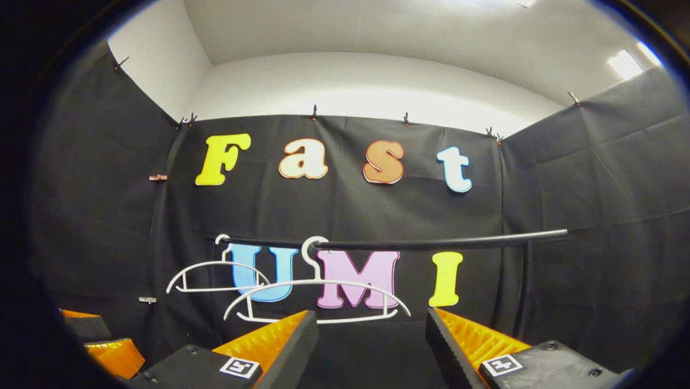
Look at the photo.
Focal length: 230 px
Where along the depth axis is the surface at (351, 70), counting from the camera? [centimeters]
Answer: about 162.9 centimeters
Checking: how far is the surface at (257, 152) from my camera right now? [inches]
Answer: about 39.3 inches
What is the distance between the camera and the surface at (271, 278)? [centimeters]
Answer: about 81.2 centimeters
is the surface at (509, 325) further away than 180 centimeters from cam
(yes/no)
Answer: no
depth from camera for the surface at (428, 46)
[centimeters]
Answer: about 155.6 centimeters
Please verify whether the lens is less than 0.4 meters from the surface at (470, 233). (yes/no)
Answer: no
